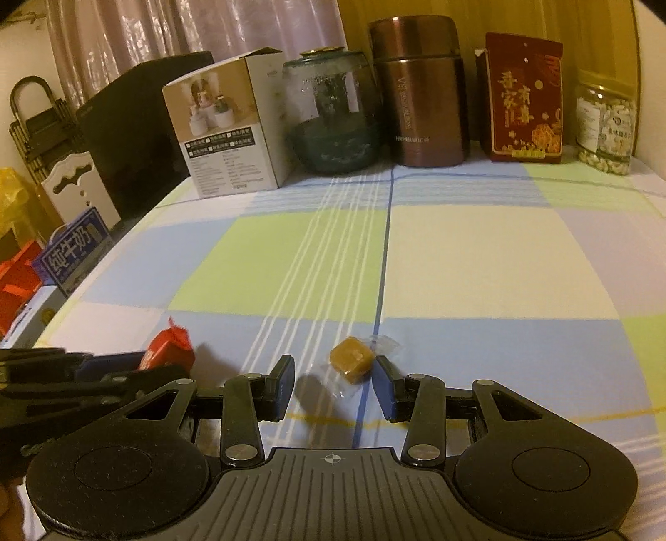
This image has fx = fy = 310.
the spot at pixel (242, 401) distance from lens - 0.079 m
nearer to lens (the spot at pixel (311, 106) / the spot at pixel (542, 191)) - the spot at pixel (542, 191)
the spot at pixel (405, 44)/the spot at pixel (502, 401) farther from lens - the spot at pixel (405, 44)
